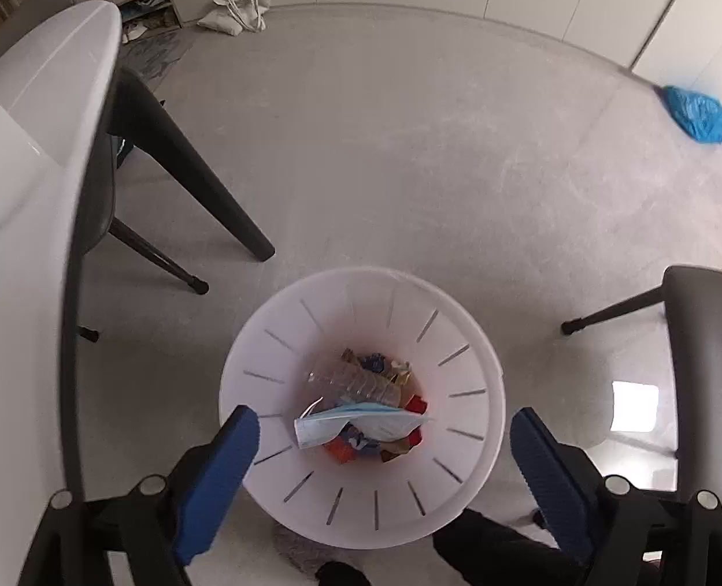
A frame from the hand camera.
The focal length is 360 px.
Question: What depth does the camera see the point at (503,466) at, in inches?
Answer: Roughly 28.8 in from the viewpoint.

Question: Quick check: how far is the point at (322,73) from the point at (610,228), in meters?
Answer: Best guess: 1.135 m.

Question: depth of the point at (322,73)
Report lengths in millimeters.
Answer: 1148 mm or so.

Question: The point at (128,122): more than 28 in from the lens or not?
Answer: no

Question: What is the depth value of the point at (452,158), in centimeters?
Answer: It's 99.4 cm away.

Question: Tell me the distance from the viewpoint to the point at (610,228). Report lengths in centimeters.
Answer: I'd say 91.6 cm.

